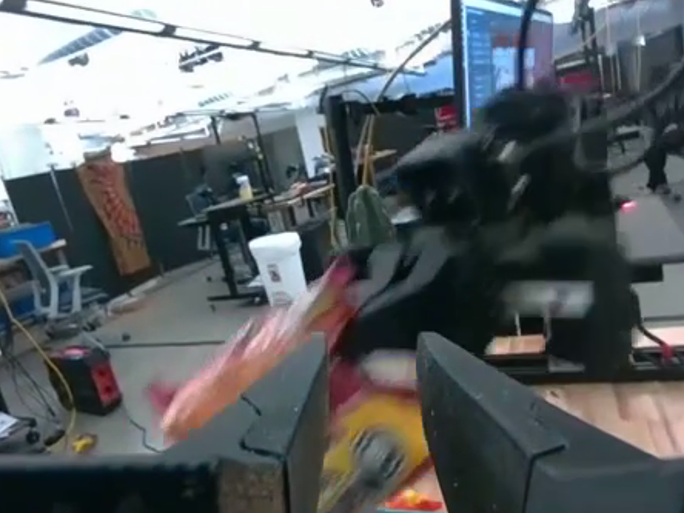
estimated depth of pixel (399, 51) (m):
5.3
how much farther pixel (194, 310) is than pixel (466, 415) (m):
4.6
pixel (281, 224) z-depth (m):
4.6
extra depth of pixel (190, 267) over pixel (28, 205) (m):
1.2
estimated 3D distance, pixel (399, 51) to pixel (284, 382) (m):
5.7
